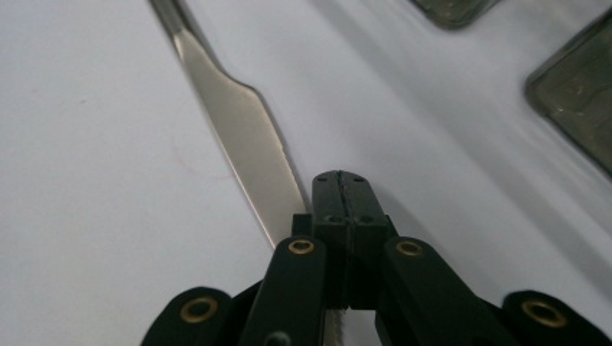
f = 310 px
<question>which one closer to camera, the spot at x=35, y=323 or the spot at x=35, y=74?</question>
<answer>Looks like the spot at x=35, y=323.</answer>
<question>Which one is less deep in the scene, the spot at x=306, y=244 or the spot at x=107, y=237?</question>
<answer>The spot at x=306, y=244 is closer to the camera.</answer>
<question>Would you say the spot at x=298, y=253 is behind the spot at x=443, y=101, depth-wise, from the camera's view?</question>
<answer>nope</answer>
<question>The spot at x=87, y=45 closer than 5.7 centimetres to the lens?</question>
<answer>nope</answer>
